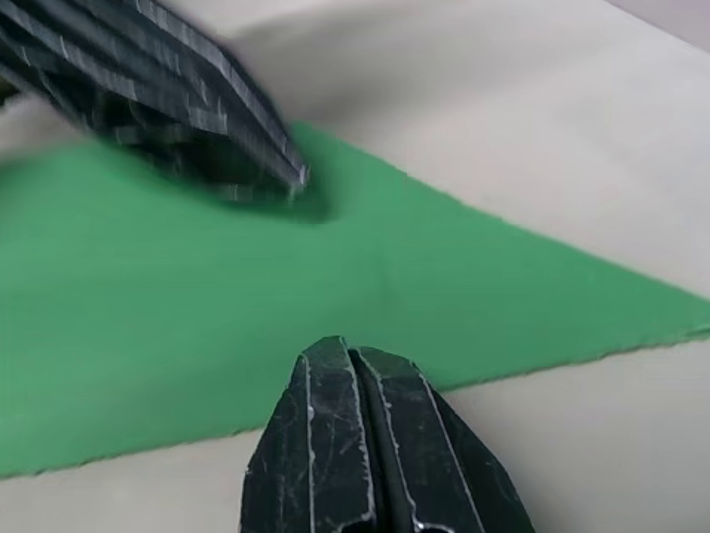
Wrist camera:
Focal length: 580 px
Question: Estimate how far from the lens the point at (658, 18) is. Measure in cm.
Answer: ~16.1 cm

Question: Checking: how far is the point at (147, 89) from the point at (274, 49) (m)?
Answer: ~0.062 m

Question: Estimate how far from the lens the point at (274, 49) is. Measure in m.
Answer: ~0.159 m

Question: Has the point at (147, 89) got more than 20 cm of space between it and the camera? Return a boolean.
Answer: false

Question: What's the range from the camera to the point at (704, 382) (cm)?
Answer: ~9.4 cm

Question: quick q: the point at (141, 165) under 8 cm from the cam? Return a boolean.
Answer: false

